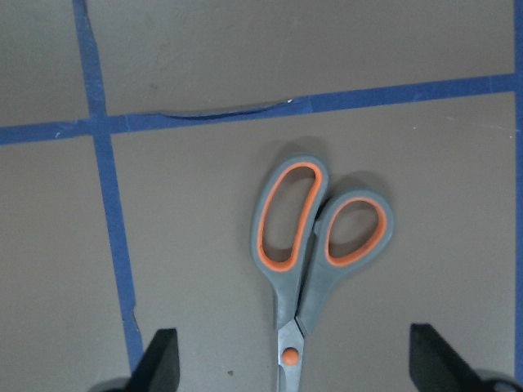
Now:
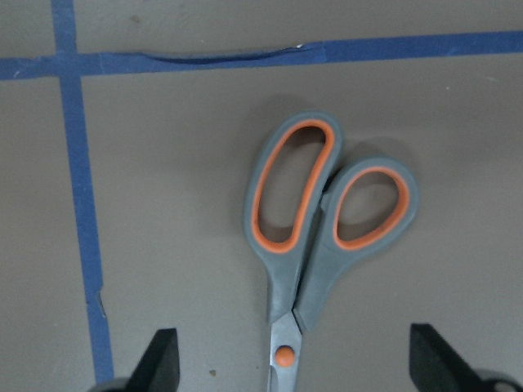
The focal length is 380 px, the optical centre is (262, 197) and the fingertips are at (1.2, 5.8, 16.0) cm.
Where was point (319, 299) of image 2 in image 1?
[317, 307]
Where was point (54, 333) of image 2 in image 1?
[96, 346]
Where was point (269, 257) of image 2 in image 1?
[273, 275]
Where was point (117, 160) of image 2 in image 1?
[143, 201]
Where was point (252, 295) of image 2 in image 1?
[260, 307]
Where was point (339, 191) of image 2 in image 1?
[328, 219]
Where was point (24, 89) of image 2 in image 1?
[64, 147]
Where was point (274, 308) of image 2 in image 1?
[280, 317]
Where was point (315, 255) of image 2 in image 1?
[311, 271]
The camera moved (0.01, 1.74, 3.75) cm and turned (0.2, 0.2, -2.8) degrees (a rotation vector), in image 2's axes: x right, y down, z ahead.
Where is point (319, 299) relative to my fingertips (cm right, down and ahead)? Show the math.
In image 1: (317, 307)
Lens distortion: small
Without the rotation = (317, 307) rotated by (-0.2, -0.2, 2.8) degrees = (310, 311)
Disparity in y = 311 - 299 = 12 px
Pixels from centre = 311 - 197 = 114 px
Depth = (focal length × move down - pixels from centre × move ahead) / disparity = (380 × 1.74 - 114 × 3.75) / 12 = (661.2 - 427.5) / 12 = 233.7 / 12 = 19.5 cm
Right of the camera = (x - centre x) × depth / focal length = (319 - 262) × 19.5 / 380 = 2.9 cm
Down from the camera = (y - centre y) × depth / focal length = (299 - 197) × 19.5 / 380 = 5.2 cm
From the fingertips = (right, down, depth) - fingertips = (2.9, 5.2, 19.5) - (1.2, 5.8, 16.0) = (1.7, -0.6, 3.5) cm
Would closing now pinch that exact spot? no
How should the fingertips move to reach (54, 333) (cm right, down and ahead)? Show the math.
In image 1: (96, 346)
Lens distortion: small
Without the rotation = (96, 346) rotated by (-0.2, -0.2, 2.8) degrees = (87, 339)
Disparity in x = 87 - 54 = 33 px
Pixels from centre = 87 - 262 = -175 px
Depth = (focal length × move right - pixels from centre × move ahead) / disparity = (380 × 0.01 - (-175) × 3.75) / 33 = (3.8 - (-656.25)) / 33 = 660.05 / 33 = 20.0 cm
Right of the camera = (x - centre x) × depth / focal length = (54 - 262) × 20.0 / 380 = -10.9 cm
Down from the camera = (y - centre y) × depth / focal length = (333 - 197) × 20.0 / 380 = 7.2 cm
From the fingertips = (right, down, depth) - fingertips = (-10.9, 7.2, 20.0) - (1.2, 5.8, 16.0) = (-12.1, 1.4, 4.0) cm
Would closing now pinch that exact spot? no
